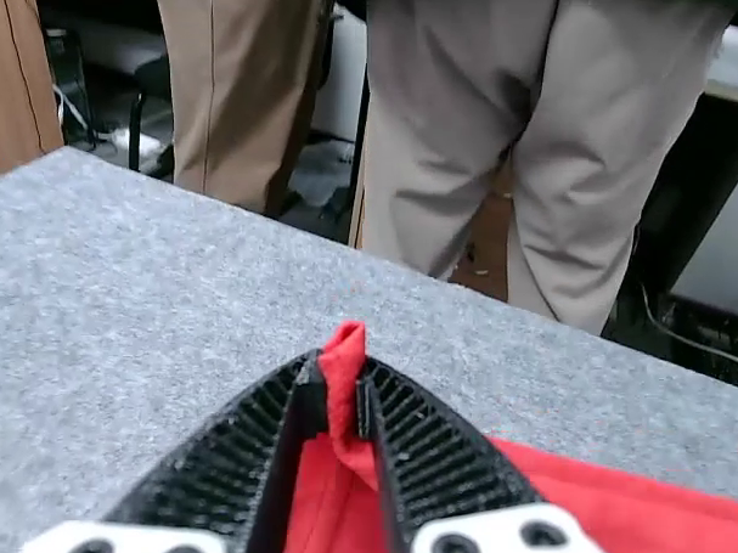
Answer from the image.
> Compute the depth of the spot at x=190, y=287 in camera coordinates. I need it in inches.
15.6 in
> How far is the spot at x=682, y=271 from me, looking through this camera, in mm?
1269 mm
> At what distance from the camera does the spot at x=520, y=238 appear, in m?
0.683 m
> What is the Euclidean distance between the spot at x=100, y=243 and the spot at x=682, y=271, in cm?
124.5 cm
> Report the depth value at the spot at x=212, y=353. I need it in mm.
347 mm
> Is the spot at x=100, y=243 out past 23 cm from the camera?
yes
